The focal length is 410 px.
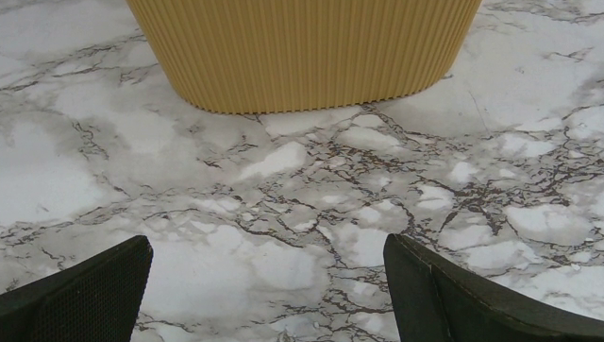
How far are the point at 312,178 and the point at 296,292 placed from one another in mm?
66

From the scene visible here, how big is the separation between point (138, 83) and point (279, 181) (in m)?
0.128

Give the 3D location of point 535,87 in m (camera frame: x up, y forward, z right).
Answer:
(0.052, 0.261, 0.145)

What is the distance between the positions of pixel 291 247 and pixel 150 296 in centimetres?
7.4

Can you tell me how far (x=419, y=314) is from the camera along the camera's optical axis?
11.5cm

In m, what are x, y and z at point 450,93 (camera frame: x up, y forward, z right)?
(0.048, 0.261, 0.092)

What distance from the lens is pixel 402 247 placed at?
132mm

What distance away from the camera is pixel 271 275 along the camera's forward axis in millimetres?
200

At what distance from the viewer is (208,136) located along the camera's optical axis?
9.85 inches

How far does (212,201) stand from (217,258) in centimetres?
3.4

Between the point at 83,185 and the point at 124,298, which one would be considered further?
the point at 83,185

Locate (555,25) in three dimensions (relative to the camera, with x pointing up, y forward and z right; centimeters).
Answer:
(10.0, 29.2, 17.4)

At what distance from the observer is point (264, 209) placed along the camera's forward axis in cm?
22.1

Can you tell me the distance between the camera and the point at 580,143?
0.777 feet

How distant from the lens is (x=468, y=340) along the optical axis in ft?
0.279

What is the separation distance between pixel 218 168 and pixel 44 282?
0.146m

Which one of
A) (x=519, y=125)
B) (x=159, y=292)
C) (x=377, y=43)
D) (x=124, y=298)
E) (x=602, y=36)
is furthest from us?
(x=602, y=36)

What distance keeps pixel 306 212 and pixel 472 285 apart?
0.129m

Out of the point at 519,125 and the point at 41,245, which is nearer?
the point at 41,245

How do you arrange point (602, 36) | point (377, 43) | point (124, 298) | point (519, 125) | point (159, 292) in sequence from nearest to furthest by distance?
point (124, 298) < point (159, 292) < point (377, 43) < point (519, 125) < point (602, 36)

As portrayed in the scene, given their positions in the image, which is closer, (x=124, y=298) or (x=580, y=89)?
(x=124, y=298)

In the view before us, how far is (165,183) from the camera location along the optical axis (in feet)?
0.763

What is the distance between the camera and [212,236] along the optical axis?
21.3 cm
